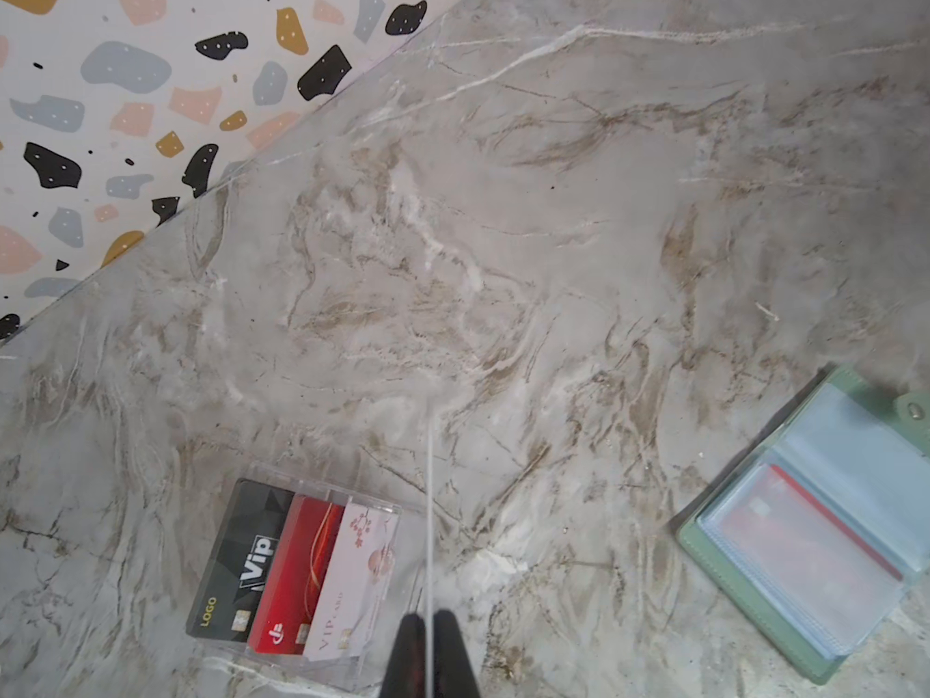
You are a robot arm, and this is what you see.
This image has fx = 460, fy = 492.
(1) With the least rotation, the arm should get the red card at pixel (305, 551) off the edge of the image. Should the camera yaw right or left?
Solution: Right.
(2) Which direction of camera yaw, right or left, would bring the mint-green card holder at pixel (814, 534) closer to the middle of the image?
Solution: Right.
